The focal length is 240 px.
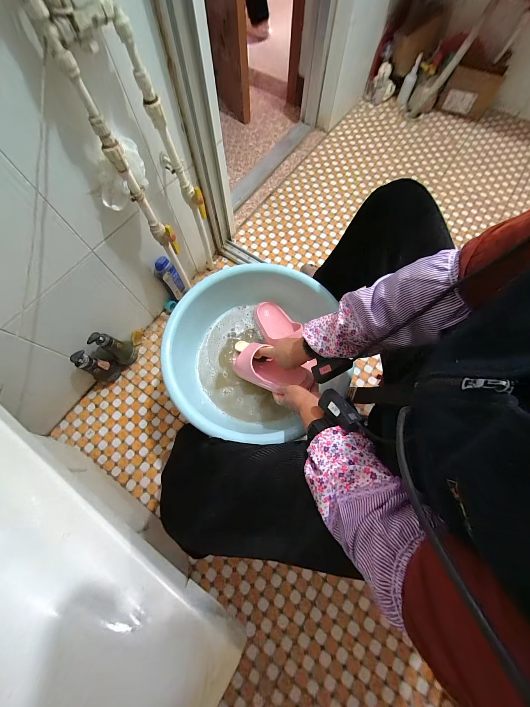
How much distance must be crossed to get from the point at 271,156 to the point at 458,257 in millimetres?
1174

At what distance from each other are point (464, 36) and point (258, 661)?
6.878ft

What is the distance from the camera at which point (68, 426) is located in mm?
767

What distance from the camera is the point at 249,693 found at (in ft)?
1.880

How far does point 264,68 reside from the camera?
48.34 inches

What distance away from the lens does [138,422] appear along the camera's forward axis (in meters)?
0.774

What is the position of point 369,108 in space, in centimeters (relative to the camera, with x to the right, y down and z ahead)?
(49.1, -115.2, 112.3)

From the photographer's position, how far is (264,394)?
25.06 inches

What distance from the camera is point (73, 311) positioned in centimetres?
71.4

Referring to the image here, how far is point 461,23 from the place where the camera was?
85.5 cm

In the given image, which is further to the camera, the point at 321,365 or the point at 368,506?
the point at 321,365

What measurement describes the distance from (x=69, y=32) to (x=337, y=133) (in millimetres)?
1137

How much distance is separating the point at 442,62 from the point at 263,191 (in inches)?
33.72

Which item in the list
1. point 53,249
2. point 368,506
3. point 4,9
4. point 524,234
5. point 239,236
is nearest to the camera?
point 524,234

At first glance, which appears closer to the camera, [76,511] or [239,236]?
[76,511]

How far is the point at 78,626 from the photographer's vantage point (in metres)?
0.262

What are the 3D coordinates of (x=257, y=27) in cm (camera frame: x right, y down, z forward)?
(-3.6, -153.9, 112.7)

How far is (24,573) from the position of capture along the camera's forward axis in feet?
0.886

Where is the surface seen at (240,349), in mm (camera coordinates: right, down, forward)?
(-71, -11, 685)

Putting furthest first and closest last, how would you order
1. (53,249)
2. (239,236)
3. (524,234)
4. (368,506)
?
(239,236)
(53,249)
(368,506)
(524,234)

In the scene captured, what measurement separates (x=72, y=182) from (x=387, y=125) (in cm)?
136.1

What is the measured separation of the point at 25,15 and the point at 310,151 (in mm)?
1072

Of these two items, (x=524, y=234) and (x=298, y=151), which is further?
(x=298, y=151)
